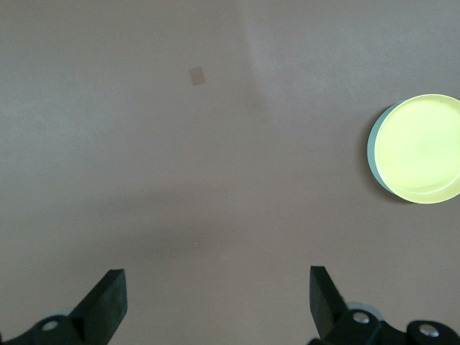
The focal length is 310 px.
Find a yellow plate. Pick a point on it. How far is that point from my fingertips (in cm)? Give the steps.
Where the fingertips would meet: pixel (219, 273), depth ≈ 16.4 cm
Yellow plate: pixel (426, 141), depth ≈ 54.6 cm
Forward = object depth - fingertip depth = 54.6 - 16.4 = 38.2 cm
Right of the fingertips ≈ 34.1 cm
Down from the fingertips ≈ -8.6 cm
Distance = √(forward² + right² + down²) = √(38.2² + 34.1² + (-8.6)²) = 51.9 cm
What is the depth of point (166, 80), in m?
0.550
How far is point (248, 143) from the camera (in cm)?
55.9
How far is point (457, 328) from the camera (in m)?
0.588
